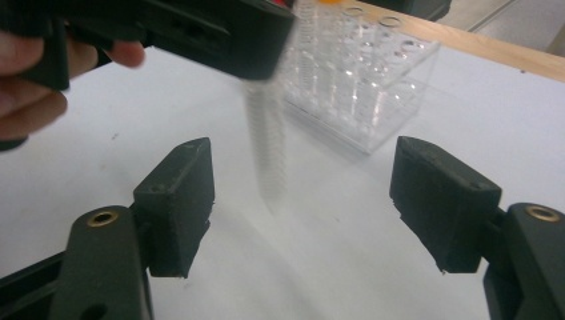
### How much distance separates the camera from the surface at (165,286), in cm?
Around 19 centimetres.

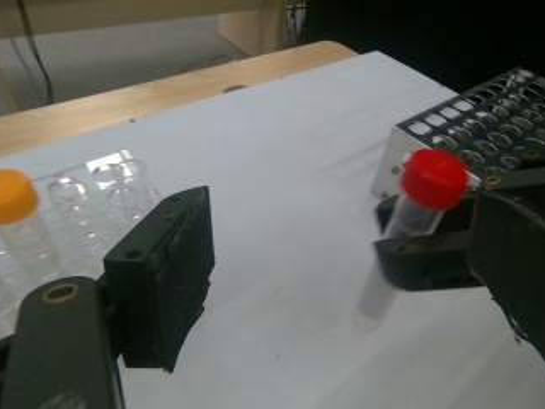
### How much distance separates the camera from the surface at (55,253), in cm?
Around 18 centimetres.

